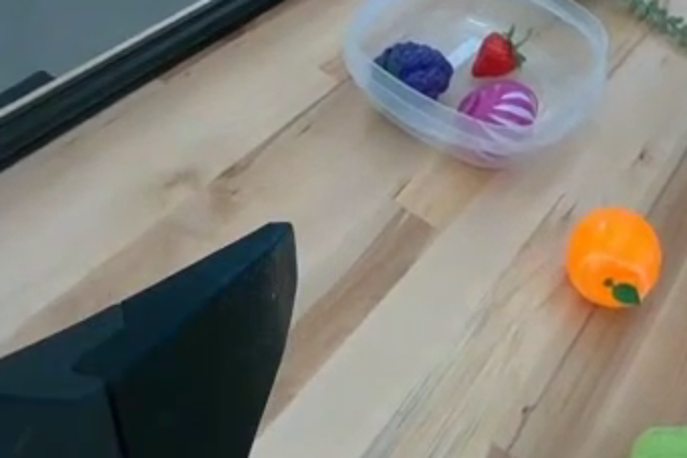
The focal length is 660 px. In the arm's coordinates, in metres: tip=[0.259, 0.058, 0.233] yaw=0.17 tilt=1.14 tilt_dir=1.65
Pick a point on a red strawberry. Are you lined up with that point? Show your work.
Red strawberry: pixel (498, 59)
Where the gripper would land if it went straight down: below the picture
Error right in the picture: about 0.070 m
Error up in the picture: about 0.310 m
Picture right, in the arm's axes = (cos(yaw), sin(yaw)) = (cos(0.17), sin(0.17)) = (0.986, 0.169)
Picture up, in the arm's axes = (-sin(yaw), cos(yaw)) = (-0.169, 0.986)
Move = error right * picture right + error up * picture up = 0.070 * (0.986, 0.169) + 0.310 * (-0.169, 0.986) = (0.017, 0.317) m
Goal = tip + move = (0.259, 0.058) + (0.017, 0.317) = (0.276, 0.375) m
Distance to move = sqrt(0.017^2 + 0.317^2) = 0.317 m
Lined up (within 0.02 m)? 0.317 >= 0.02, so no
